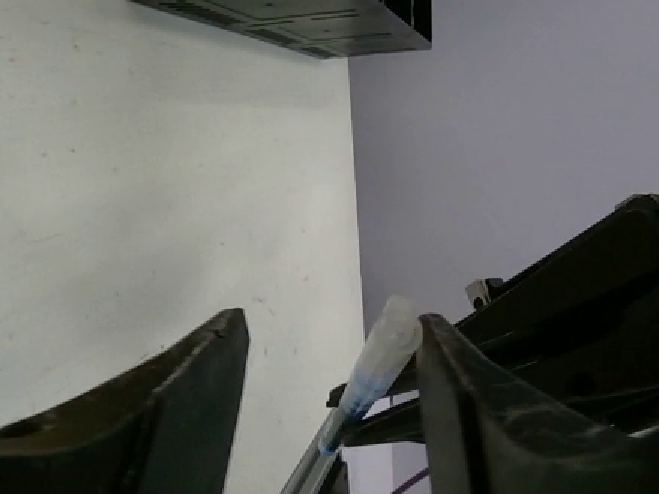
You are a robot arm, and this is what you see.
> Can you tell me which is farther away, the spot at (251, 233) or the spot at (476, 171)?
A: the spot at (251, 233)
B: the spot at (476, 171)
B
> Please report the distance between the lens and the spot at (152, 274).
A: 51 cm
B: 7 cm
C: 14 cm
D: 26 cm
D
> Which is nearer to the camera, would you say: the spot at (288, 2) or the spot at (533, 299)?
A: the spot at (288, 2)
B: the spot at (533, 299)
B
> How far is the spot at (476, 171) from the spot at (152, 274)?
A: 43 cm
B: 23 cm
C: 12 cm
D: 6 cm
A
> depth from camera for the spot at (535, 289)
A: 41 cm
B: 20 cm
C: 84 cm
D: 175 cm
B
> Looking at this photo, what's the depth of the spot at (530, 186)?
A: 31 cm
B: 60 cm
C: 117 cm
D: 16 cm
B
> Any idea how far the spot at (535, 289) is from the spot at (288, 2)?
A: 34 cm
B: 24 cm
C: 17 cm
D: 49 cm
C
